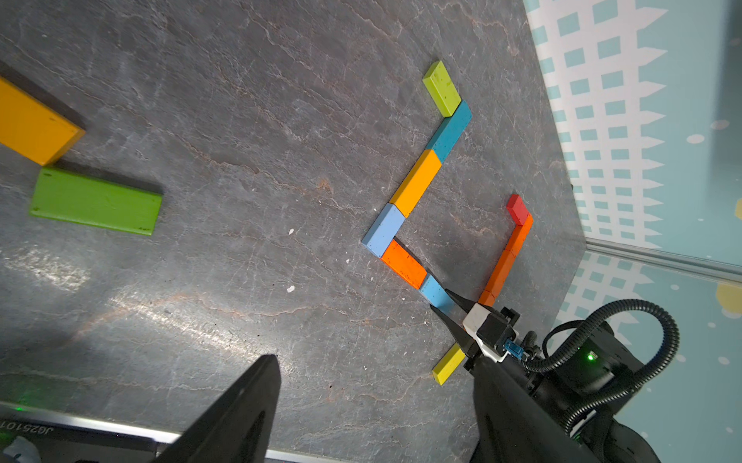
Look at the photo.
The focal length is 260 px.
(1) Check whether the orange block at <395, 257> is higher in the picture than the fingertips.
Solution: Yes.
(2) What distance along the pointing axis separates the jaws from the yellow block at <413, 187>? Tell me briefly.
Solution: The yellow block at <413, 187>: 10.3 inches.
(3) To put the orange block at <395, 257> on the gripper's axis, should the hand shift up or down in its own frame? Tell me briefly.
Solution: It's down in the gripper's frame.
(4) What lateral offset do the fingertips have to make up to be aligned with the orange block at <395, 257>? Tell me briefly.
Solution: 1.1 inches right, roughly.
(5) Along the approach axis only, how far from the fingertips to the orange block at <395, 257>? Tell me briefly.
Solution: Estimated 8.8 inches.
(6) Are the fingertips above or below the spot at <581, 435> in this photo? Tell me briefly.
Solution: In the photo, the fingertips are above the spot at <581, 435>.
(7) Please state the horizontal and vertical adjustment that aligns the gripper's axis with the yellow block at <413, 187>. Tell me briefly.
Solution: The gripper should go 2.1 inches right and 0.9 inches down.
